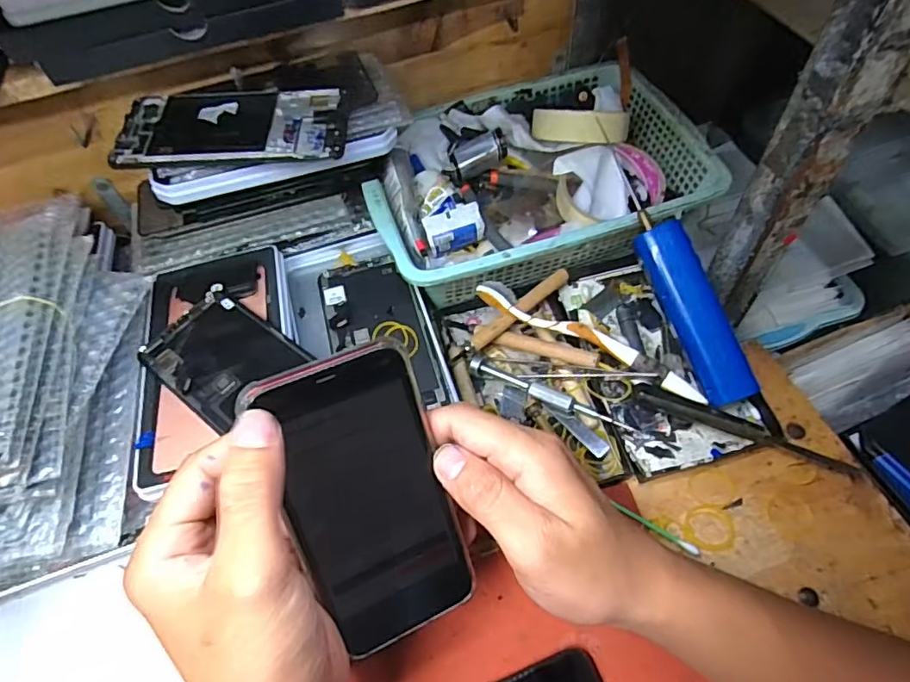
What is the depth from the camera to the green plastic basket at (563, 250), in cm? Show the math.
Edge pixels: (375, 228), (698, 128)
Physical span parallel to the image plane: about 29.5 cm
Span in the image = sqrt((698 - 375)^2 + (228 - 128)^2) = 338 px
Focal length: about 530 px
Distance = focal length * physical span / span in the image = 530 * 29.5 / 338 = 46.3 cm
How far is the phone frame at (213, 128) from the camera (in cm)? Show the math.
Edge pixels: (119, 132), (347, 122)
Physical span parallel to the image plane: about 15.9 cm
Span in the image = sqrt((347 - 119)^2 + (132 - 122)^2) = 228 px
Distance = focal length * physical span / span in the image = 530 * 15.9 / 228 = 37.0 cm
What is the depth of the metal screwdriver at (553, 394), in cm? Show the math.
Edge pixels: (469, 361), (638, 434)
Physical span parallel to the image plane: about 13.3 cm
Span in the image = sqrt((638 - 469)^2 + (434 - 361)^2) = 184 px
Distance = focal length * physical span / span in the image = 530 * 13.3 / 184 = 38.3 cm
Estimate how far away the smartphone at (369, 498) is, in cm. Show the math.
Edge pixels: (309, 363), (425, 624)
Physical span parallel to the image plane: about 13.8 cm
Span in the image = sqrt((425 - 309)^2 + (624 - 363)^2) = 286 px
Distance = focal length * physical span / span in the image = 530 * 13.8 / 286 = 25.6 cm
